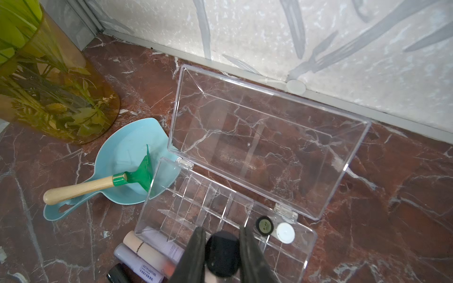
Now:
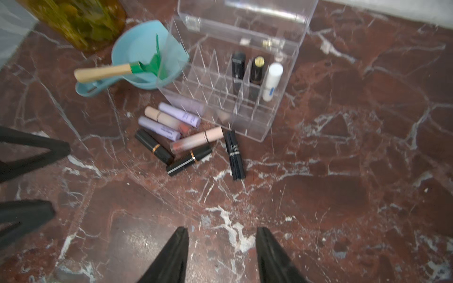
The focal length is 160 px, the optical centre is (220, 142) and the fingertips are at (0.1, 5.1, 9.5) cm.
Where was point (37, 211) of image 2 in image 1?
out of view
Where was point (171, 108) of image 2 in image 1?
[157, 236]
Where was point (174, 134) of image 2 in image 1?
[155, 281]
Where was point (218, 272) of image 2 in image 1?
out of view
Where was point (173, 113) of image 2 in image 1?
[158, 244]
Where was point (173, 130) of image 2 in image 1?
[155, 273]
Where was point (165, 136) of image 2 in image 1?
[144, 279]
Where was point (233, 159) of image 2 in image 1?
out of view
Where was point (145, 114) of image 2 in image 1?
[124, 243]
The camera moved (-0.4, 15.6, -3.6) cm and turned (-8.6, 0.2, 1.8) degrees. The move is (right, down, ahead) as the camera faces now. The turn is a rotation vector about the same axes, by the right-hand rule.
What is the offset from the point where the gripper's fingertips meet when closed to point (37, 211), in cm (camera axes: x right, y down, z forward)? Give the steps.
Same point in image 1: out of view, so can't triangulate
Estimated depth ≈ 11.4 cm
Right of the camera ≈ -13.1 cm
Down from the camera ≈ 4.6 cm
Offset = (right, down, depth) - fingertips = (-13.1, 4.6, 11.4) - (0.1, 5.1, 9.5) = (-13.2, -0.5, 1.9) cm
Is that point where the fingertips would close? no
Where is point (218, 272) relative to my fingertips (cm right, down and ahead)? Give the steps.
Same point in image 1: out of view, so can't triangulate
Estimated depth ≈ 23.3 cm
Right of the camera ≈ -0.4 cm
Down from the camera ≈ 17.7 cm
Offset = (right, down, depth) - fingertips = (-0.4, 17.7, 23.3) - (0.1, 5.1, 9.5) = (-0.5, 12.6, 13.8) cm
Is that point where the fingertips would close? no
